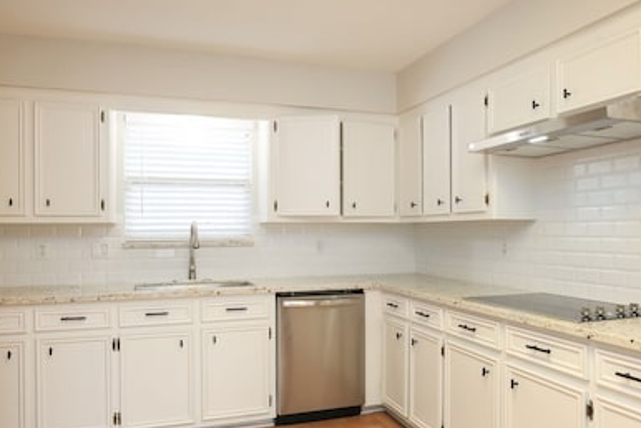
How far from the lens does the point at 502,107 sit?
306cm

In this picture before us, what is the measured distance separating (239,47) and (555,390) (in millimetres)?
3014

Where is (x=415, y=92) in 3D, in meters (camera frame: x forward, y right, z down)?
(4.11, 0.76, -0.96)

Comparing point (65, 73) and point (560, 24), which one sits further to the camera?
point (65, 73)

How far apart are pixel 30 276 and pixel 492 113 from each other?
331 cm

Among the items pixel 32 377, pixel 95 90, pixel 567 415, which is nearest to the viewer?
pixel 567 415

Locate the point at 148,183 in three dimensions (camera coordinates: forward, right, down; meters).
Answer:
(4.01, -1.31, -0.23)

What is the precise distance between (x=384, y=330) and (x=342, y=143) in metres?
1.52

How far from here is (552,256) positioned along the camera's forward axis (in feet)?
10.1

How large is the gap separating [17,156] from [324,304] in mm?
2279

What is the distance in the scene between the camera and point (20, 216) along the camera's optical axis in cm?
347

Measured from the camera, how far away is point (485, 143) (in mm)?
2923

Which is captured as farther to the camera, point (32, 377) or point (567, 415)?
point (32, 377)

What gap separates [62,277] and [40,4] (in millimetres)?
1822

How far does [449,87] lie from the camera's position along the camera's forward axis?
12.0ft

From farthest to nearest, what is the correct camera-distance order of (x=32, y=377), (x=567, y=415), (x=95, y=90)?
(x=95, y=90)
(x=32, y=377)
(x=567, y=415)

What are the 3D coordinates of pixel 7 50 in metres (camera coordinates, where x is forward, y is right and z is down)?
(3.54, -2.08, -1.08)

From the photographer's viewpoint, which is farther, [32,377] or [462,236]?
[462,236]

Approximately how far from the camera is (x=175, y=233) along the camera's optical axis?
4.05 meters

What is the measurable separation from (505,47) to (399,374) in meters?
2.26

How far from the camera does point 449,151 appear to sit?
3.62m

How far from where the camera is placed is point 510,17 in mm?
3011

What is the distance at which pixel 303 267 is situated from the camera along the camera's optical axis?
172 inches
